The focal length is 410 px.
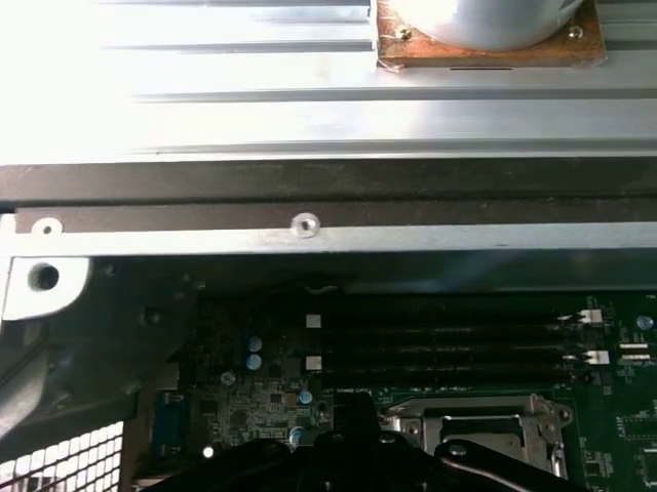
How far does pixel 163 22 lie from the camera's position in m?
0.291

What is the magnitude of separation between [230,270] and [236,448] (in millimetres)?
76

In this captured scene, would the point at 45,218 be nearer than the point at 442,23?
Yes

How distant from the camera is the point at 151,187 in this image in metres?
0.079

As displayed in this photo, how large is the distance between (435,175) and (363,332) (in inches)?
5.96

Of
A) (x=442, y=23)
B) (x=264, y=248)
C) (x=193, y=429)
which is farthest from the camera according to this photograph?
(x=442, y=23)

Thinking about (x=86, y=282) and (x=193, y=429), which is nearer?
(x=86, y=282)

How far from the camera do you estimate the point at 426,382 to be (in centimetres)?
21.3

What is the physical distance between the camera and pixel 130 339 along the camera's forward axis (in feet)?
0.421

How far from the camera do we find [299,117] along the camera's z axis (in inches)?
10.80

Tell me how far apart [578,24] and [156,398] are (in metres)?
0.358

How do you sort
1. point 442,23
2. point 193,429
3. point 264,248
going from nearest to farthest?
point 264,248 → point 193,429 → point 442,23

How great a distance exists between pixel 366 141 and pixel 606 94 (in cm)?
17.2

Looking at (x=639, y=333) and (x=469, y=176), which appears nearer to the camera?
(x=469, y=176)

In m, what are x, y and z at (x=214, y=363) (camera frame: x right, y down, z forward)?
(-0.061, 0.060, 0.216)

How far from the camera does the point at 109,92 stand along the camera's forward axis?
27.8 centimetres

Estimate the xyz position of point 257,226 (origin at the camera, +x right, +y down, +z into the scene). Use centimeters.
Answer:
(-1.4, -0.5, 7.8)

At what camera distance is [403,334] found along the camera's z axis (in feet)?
0.717

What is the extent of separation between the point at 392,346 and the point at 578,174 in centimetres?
15.3

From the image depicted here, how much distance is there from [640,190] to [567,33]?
265mm

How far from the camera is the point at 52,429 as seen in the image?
0.416 ft

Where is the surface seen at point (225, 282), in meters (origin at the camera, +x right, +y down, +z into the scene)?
(-0.046, 0.014, 0.181)

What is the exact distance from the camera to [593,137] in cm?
27.1
